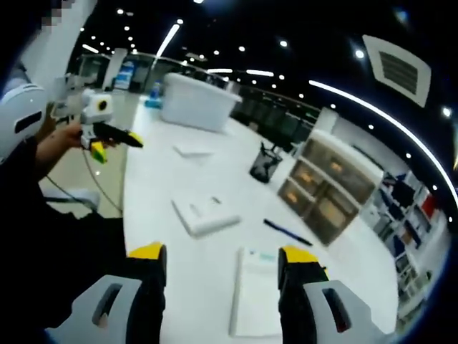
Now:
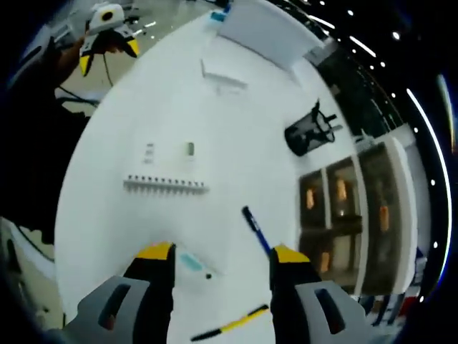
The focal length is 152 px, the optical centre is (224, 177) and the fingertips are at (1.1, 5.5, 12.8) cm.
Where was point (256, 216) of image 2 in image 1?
[273, 222]
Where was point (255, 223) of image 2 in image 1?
[276, 224]
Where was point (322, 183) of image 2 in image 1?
[292, 183]
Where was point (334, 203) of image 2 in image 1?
[307, 186]
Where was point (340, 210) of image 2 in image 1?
[313, 187]
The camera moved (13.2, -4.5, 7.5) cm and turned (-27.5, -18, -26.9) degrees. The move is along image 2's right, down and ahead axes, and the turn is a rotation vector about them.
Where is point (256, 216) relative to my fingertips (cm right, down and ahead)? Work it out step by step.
Same point in image 1: (273, 222)
Lens distortion: small
Corrected for the turn = (273, 222) rotated by (27.5, 18, 26.9) degrees = (315, 181)
Parallax in x = 315 - 256 = 59 px
Pixels from centre = 315 - 224 = 91 px
Depth = (focal length × move right - pixels from centre × move ahead) / parallax = (152 × 13.2 - 91 × 7.5) / 59 = (2006.4 - 682.5) / 59 = 1323.9 / 59 = 22.4 cm
Right of the camera ≈ 4.9 cm
Down from the camera ≈ 6.0 cm
Offset = (right, down, depth) - fingertips = (4.9, 6.0, 22.4) - (1.1, 5.5, 12.8) = (3.8, 0.5, 9.6) cm
Is that point where the fingertips would close? no
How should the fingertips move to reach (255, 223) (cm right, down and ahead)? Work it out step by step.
Same point in image 1: (276, 224)
Lens distortion: small
Corrected for the turn = (276, 224) rotated by (27.5, 18, 26.9) degrees = (317, 185)
Parallax in x = 317 - 255 = 62 px
Pixels from centre = 317 - 224 = 93 px
Depth = (focal length × move right - pixels from centre × move ahead) / parallax = (152 × 13.2 - 93 × 7.5) / 62 = (2006.4 - 697.5) / 62 = 1308.9 / 62 = 21.1 cm
Right of the camera ≈ 4.5 cm
Down from the camera ≈ 6.7 cm
Offset = (right, down, depth) - fingertips = (4.5, 6.7, 21.1) - (1.1, 5.5, 12.8) = (3.4, 1.2, 8.3) cm
Is that point where the fingertips would close? no
